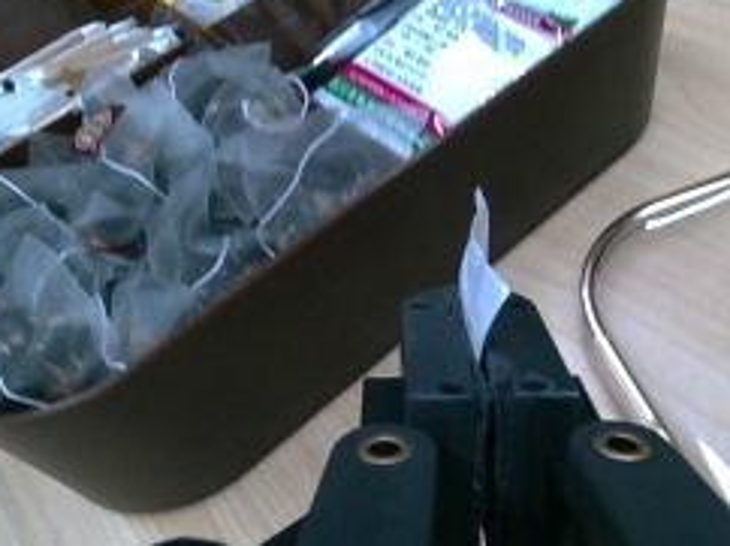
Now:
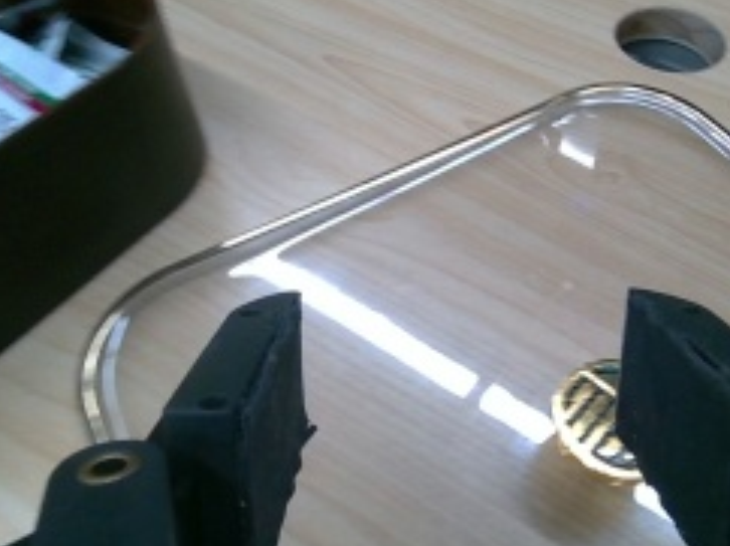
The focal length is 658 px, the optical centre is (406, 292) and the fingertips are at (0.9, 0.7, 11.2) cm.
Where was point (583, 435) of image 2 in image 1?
out of view
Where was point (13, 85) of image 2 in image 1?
[520, 10]
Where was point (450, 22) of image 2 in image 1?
out of view
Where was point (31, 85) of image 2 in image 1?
[542, 8]
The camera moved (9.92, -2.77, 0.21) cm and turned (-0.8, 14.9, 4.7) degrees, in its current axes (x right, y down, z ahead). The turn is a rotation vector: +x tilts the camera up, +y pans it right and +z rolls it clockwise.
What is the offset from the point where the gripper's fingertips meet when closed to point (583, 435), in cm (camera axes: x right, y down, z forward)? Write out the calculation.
Same point in image 1: out of view, so can't triangulate
Estimated depth ≈ 16.4 cm
Right of the camera = (x - centre x) · depth / focal length = (583 - 406) · 16.4 / 658 = 4.4 cm
Down from the camera = (y - centre y) · depth / focal length = (435 - 292) · 16.4 / 658 = 3.6 cm
From the fingertips = (right, down, depth) - fingertips = (4.4, 3.6, 16.4) - (0.9, 0.7, 11.2) = (3.5, 2.9, 5.2) cm
Between the fingers? no
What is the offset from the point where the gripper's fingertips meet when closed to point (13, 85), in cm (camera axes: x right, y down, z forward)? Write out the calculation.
Same point in image 1: (520, 10)
Lens distortion: small
Without the rotation = (520, 10) rotated by (0.8, -14.9, -4.7) degrees = (324, 0)
Shift in x = 324 - 13 = 311 px
Pixels from centre = 324 - 406 = -82 px
Depth = (focal length · move right - pixels from centre · move ahead) / shift = (658 · 9.92 - (-82) · 0.21) / 311 = (6527.36 - (-17.22)) / 311 = 6544.58 / 311 = 21.0 cm
Right of the camera = (x - centre x) · depth / focal length = (13 - 406) · 21.0 / 658 = -12.5 cm
Down from the camera = (y - centre y) · depth / focal length = (85 - 292) · 21.0 / 658 = -6.6 cm
From the fingertips = (right, down, depth) - fingertips = (-12.5, -6.6, 21.0) - (0.9, 0.7, 11.2) = (-13.4, -7.3, 9.8) cm
Between the fingers? no
